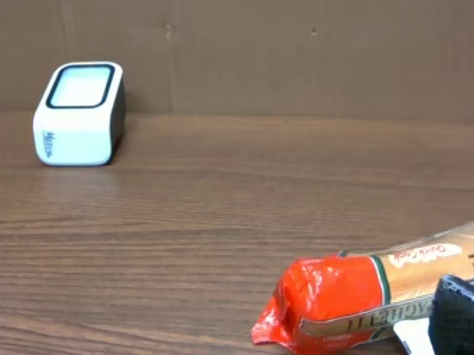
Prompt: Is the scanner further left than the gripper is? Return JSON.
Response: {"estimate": true}

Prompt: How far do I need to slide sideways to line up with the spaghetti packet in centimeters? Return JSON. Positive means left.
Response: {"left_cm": -15.9}

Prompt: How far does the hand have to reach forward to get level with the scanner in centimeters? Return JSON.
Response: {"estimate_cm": 40.0}

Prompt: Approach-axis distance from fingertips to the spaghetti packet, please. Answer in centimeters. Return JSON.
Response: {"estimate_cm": 15.2}

